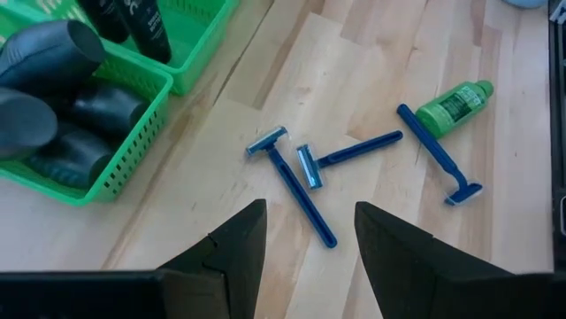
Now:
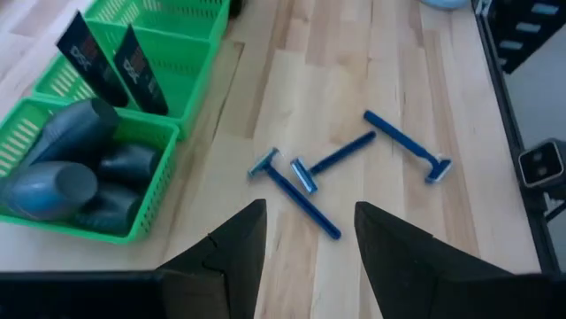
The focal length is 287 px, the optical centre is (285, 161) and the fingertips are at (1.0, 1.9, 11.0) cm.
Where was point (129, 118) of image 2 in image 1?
[119, 56]
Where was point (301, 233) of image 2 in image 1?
[292, 231]
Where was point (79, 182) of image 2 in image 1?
[30, 120]
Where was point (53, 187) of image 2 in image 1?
out of view
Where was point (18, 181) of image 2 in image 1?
out of view
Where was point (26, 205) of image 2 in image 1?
out of view
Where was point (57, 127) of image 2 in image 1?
[21, 47]
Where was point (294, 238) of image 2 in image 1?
[283, 236]
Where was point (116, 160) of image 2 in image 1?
[93, 103]
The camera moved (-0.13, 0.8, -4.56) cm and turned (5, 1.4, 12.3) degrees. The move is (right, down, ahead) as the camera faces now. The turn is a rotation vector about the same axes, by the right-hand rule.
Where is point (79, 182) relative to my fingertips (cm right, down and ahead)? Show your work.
In image 1: (30, 120)
Lens distortion: small
Corrected for the turn = (30, 120) rotated by (-5, -1.4, -12.3) degrees = (17, 202)
Disparity in x = 17 - 79 = -62 px
Pixels from centre = 17 - 285 = -268 px
Depth = (focal length * move right - pixels from centre * move ahead) / disparity = (287 * (-0.13) - (-268) * (-4.56)) / (-62) = (-37.31 - 1222.08) / (-62) = -1259.39 / (-62) = 20.3 cm
Right of the camera: about -14.8 cm
Down from the camera: about 1.4 cm
From the fingertips = (right, down, depth) - fingertips = (-14.8, 1.4, 20.3) - (1.0, 1.9, 11.0) = (-15.8, -0.5, 9.3) cm
Would the fingertips close on that exact spot? no
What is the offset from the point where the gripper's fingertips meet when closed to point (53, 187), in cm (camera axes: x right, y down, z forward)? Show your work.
In image 1: out of view, so can't triangulate
Depth: about 19.7 cm
Right of the camera: about -16.1 cm
Down from the camera: about 1.8 cm
From the fingertips = (right, down, depth) - fingertips = (-16.1, 1.8, 19.7) - (1.0, 1.9, 11.0) = (-17.1, -0.1, 8.7) cm
Would the fingertips close on that exact spot? no
